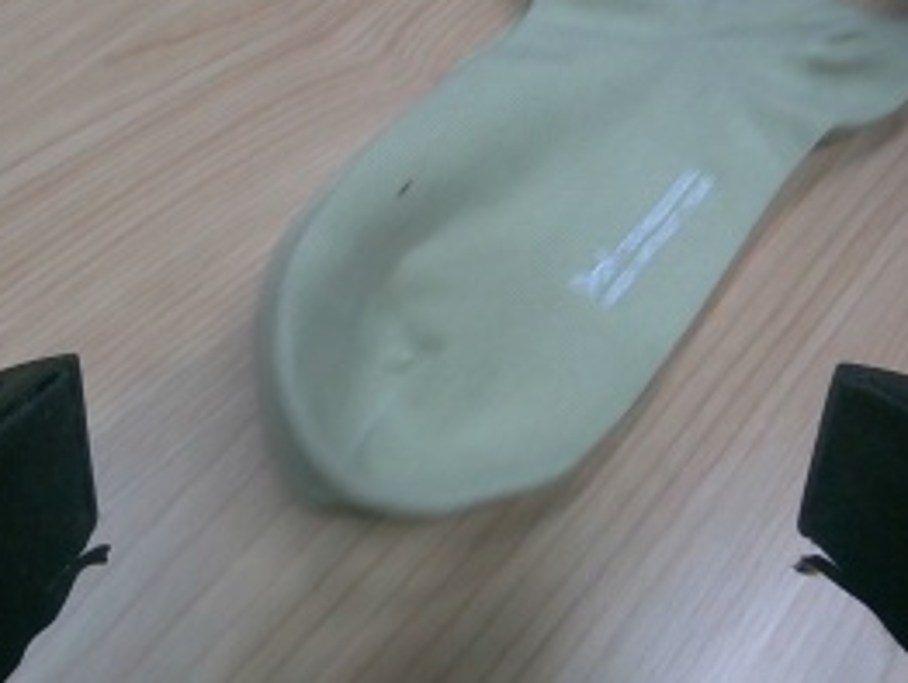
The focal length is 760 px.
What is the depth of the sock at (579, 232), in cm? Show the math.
Actual size ≈ 8.1 cm
Edges: (429, 97), (687, 328)
Size in the image = √((687 - 429)² + (328 - 97)²) = 346 px
Distance from the camera = focal length × actual size / size in the image = 760 × 8.1 / 346 = 17.8 cm
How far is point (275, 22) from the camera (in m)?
0.20
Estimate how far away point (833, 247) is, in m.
0.17
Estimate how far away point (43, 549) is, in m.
0.08
